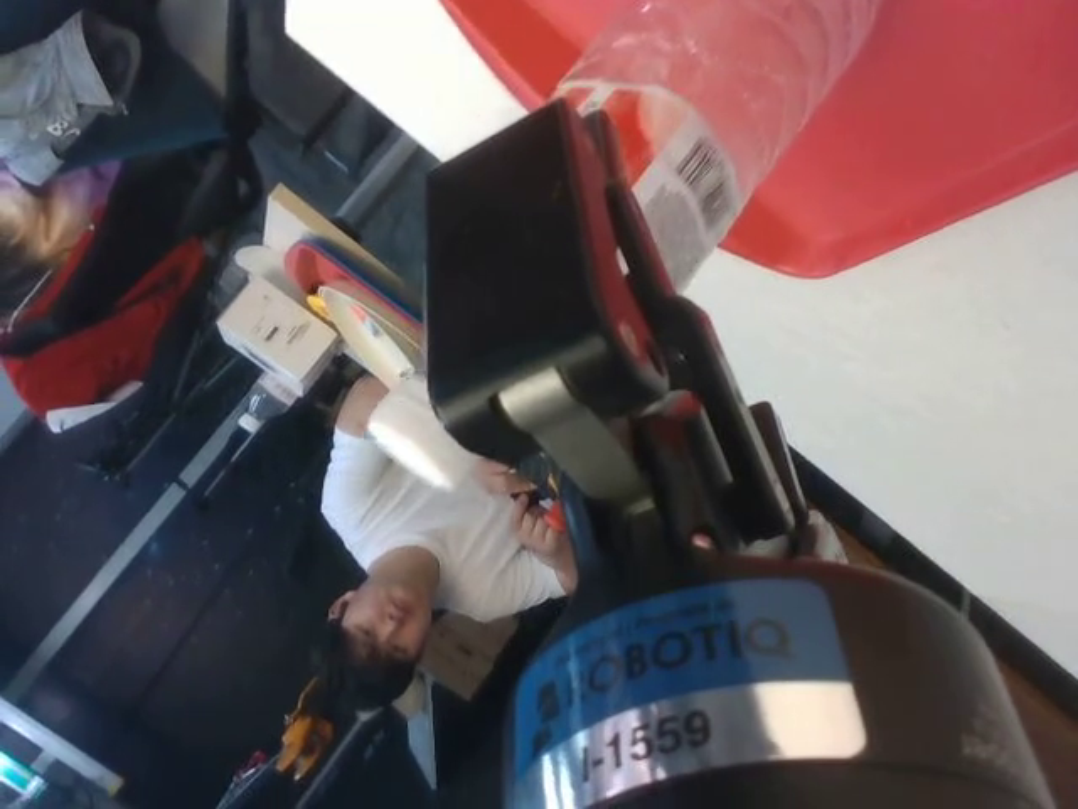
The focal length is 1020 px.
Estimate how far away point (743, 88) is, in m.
0.284
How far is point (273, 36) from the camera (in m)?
1.493
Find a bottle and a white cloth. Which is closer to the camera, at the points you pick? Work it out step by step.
Bottle: at (709, 85), depth ~ 27.8 cm
White cloth: at (379, 506), depth ~ 203.6 cm
Compare the depths: 27.8 < 203.6
Closer to the camera: bottle
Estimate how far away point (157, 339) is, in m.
2.680
